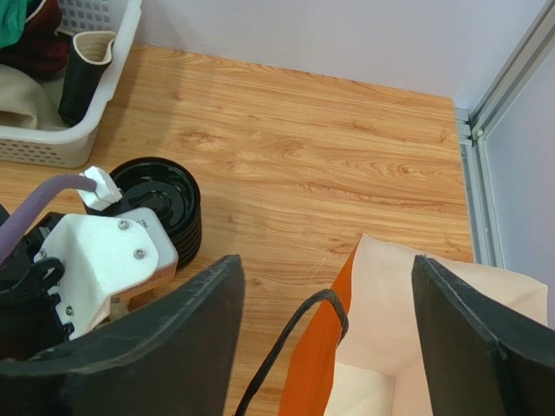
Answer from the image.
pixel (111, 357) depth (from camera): 7.5 cm
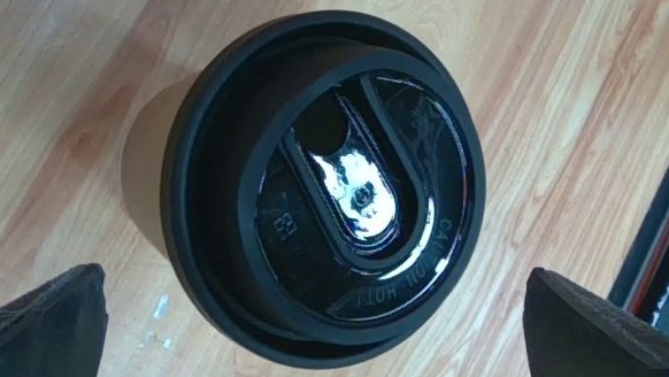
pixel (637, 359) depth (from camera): 9.8 cm
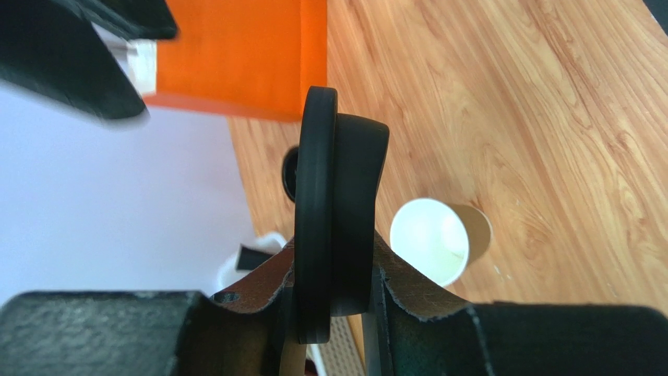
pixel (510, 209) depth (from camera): 36.6 cm
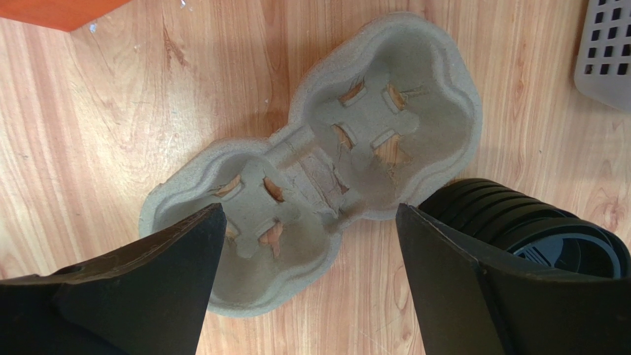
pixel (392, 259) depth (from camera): 26.0 cm
